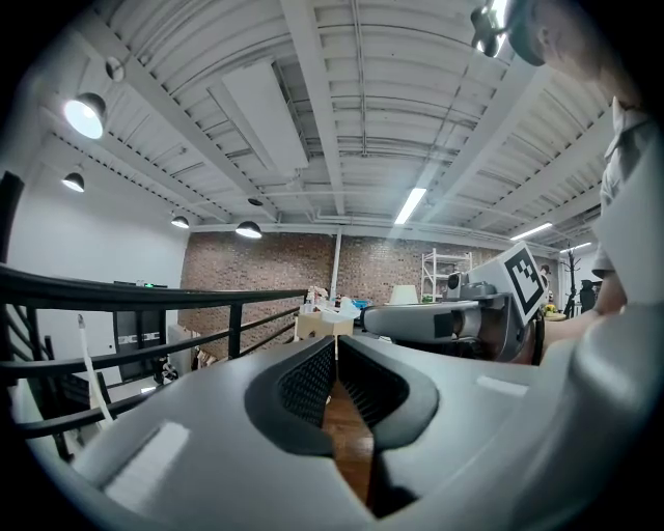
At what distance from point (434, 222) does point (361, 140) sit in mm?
3096

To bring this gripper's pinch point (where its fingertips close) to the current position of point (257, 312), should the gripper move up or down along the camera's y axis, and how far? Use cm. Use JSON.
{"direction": "down", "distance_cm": 135.9}

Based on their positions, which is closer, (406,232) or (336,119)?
(336,119)

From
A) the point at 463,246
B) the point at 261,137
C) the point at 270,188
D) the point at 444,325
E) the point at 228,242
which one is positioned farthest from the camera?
the point at 228,242

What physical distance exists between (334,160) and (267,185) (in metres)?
1.842

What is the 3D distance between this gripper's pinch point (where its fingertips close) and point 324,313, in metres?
1.000

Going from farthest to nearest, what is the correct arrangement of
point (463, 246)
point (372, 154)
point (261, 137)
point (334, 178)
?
point (463, 246) → point (334, 178) → point (372, 154) → point (261, 137)

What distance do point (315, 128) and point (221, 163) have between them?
5.513 feet

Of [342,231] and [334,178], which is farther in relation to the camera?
[342,231]

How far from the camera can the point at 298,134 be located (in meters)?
1.503

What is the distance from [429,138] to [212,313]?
6.560 metres

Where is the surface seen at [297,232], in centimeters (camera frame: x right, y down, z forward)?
(-100.3, -77.5, 419.1)

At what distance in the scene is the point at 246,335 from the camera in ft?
12.575

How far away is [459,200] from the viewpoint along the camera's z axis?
8.903 ft

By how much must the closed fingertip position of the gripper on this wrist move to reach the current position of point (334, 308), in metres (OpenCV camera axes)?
(-0.001, 0.426, 1.428)

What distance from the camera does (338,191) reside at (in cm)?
267.1

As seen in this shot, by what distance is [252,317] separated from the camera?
3903mm

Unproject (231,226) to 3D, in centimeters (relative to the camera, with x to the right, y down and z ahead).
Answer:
(-323.9, -109.6, 441.5)

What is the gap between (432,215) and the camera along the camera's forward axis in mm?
2908

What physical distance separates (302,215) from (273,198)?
38.93 inches

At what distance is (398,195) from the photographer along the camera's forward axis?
9.603ft

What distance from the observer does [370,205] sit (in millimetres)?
3576

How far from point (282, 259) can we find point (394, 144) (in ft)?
11.680

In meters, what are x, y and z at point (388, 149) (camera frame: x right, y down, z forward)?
(0.787, -1.606, 1.916)

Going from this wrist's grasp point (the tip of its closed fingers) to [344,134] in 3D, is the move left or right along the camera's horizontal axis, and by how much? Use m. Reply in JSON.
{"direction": "right", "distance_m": 0.139}

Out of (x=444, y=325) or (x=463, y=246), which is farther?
(x=463, y=246)

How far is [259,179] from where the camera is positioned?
2845mm
